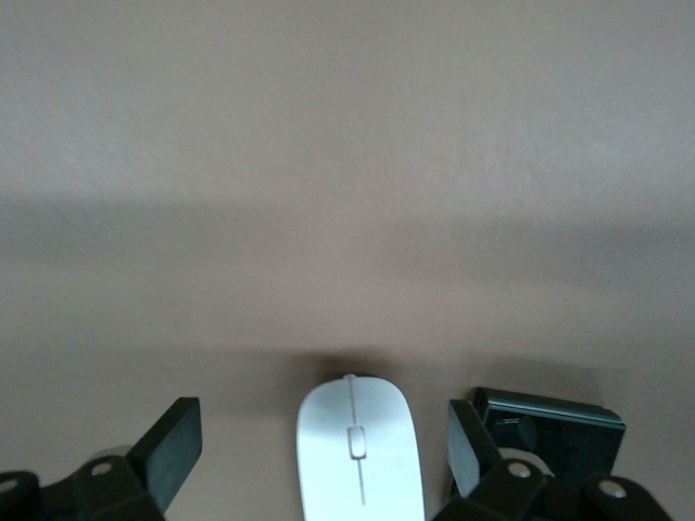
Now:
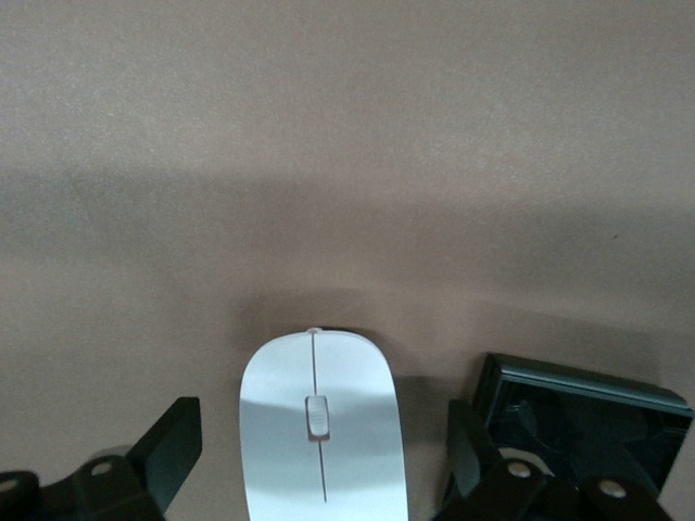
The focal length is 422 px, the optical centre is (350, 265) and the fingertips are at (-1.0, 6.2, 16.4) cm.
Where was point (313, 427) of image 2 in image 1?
[354, 449]
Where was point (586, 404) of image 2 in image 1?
[550, 423]
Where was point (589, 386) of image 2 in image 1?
[551, 410]
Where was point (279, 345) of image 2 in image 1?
[326, 389]
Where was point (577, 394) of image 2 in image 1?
[542, 417]
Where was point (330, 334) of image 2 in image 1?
[363, 380]
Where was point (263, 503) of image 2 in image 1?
[317, 507]
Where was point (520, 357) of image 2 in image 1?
[502, 390]
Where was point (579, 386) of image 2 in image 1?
[544, 411]
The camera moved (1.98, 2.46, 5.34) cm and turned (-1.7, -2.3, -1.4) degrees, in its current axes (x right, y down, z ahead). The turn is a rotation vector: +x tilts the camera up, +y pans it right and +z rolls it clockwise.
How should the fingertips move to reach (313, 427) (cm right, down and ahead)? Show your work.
In image 1: (354, 449)
Lens distortion: small
With the camera's turn undone = (354, 449) rotated by (1.7, 2.3, 1.4) degrees = (367, 435)
Shift in x = 367 - 313 = 54 px
Pixels from centre = 367 - 350 = 17 px
Depth = (focal length · move right - pixels from centre · move ahead) / shift = (422 · 1.98 - 17 · 5.34) / 54 = (835.56 - 90.78) / 54 = 744.78 / 54 = 13.8 cm
Right of the camera = (x - centre x) · depth / focal length = (313 - 350) · 13.8 / 422 = -1.2 cm
Down from the camera = (y - centre y) · depth / focal length = (427 - 265) · 13.8 / 422 = 5.3 cm
From the fingertips = (right, down, depth) - fingertips = (-1.2, 5.3, 13.8) - (-1.0, 6.2, 16.4) = (-0.2, -0.9, -2.6) cm
Between the fingers? maybe
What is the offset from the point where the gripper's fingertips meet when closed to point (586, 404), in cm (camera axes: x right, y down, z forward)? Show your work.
In image 1: (550, 423)
Lens distortion: small
With the camera's turn undone = (550, 423) rotated by (1.7, 2.3, 1.4) degrees = (565, 417)
Shift in x = 565 - 586 = -21 px
Pixels from centre = 565 - 350 = 215 px
Depth = (focal length · move right - pixels from centre · move ahead) / shift = (422 · 1.98 - 215 · 5.34) / (-21) = (835.56 - 1148.1) / (-21) = -312.54 / (-21) = 14.9 cm
Right of the camera = (x - centre x) · depth / focal length = (586 - 350) · 14.9 / 422 = 8.3 cm
Down from the camera = (y - centre y) · depth / focal length = (404 - 265) · 14.9 / 422 = 4.9 cm
From the fingertips = (right, down, depth) - fingertips = (8.3, 4.9, 14.9) - (-1.0, 6.2, 16.4) = (9.3, -1.3, -1.5) cm
Between the fingers? no
